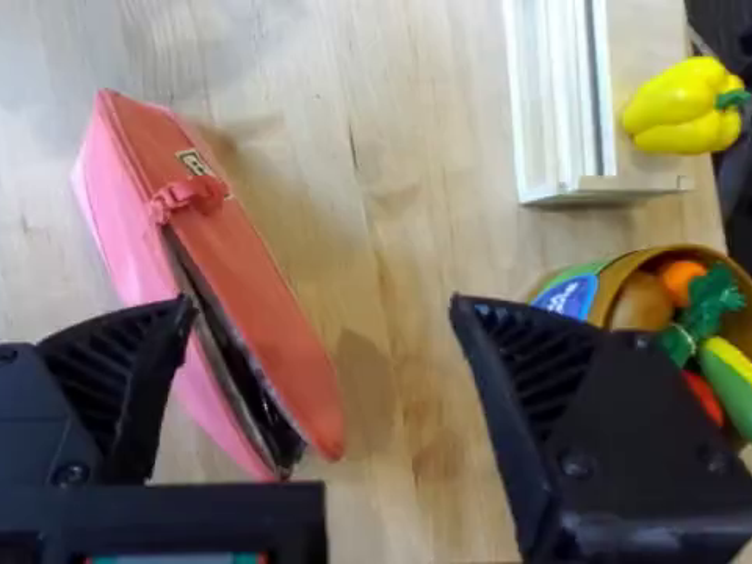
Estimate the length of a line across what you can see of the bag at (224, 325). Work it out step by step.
Real size ≈ 20.7 cm
Edge pixels: (94, 104), (300, 454)
Apparent size = sqrt((300 - 94)^2 + (454 - 104)^2) = 406 px
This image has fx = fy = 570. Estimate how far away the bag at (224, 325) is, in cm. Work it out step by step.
Distance from the camera = focal length * real size / apparent size = 570 * 20.7 / 406 = 29.1 cm
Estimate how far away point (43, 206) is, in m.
0.340
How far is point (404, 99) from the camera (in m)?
0.408
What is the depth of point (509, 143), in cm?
43.2
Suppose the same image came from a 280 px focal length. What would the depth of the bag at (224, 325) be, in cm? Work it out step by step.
Distance from the camera = focal length * real size / apparent size = 280 * 20.7 / 406 = 14.3 cm
